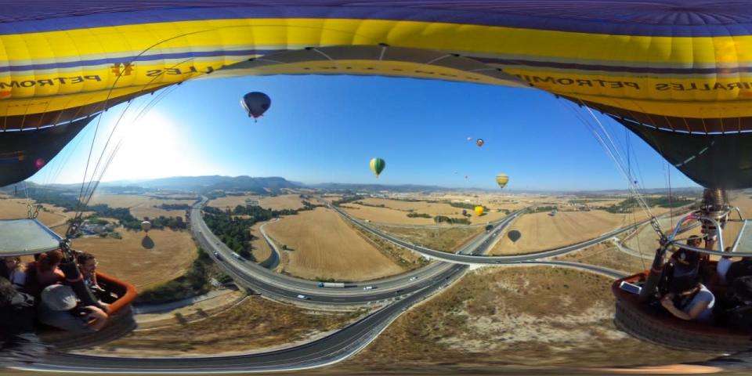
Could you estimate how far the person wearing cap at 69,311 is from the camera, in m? approximately 3.29 meters
